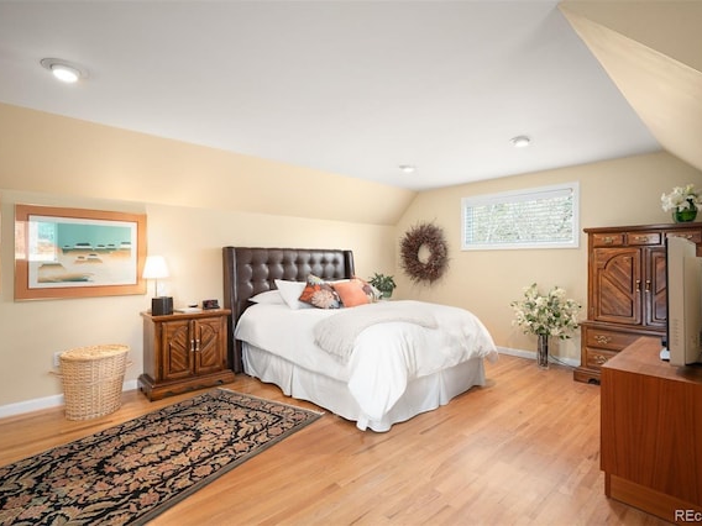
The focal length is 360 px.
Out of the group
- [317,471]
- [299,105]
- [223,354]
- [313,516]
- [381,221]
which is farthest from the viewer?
[381,221]

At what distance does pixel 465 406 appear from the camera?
310 cm

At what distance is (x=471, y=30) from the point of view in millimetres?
1742

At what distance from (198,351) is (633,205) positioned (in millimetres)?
4776

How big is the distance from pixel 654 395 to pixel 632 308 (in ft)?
7.09

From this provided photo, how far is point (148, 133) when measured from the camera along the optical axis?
3.18 metres

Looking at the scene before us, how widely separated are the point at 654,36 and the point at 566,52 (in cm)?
54

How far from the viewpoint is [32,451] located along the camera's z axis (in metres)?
2.42

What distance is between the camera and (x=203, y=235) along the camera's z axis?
411 centimetres

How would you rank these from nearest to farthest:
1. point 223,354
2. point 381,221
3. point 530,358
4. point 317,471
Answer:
point 317,471, point 223,354, point 530,358, point 381,221

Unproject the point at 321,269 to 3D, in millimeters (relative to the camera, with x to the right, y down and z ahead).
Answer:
(-397, 92, 5023)

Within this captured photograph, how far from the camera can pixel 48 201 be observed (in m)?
3.17

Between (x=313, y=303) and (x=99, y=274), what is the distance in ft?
6.61

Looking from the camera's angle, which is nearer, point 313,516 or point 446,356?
point 313,516

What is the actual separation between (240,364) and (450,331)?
234 centimetres

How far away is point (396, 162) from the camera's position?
13.4 ft

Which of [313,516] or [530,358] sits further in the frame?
[530,358]

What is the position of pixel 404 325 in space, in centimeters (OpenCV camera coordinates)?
(43, 50, 287)

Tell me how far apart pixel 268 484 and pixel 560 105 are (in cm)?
315

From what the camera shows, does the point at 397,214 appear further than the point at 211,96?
Yes

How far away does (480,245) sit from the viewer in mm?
5107

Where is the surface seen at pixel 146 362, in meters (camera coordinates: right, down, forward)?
(-2.00, 0.97, 3.58)

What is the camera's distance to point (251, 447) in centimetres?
242
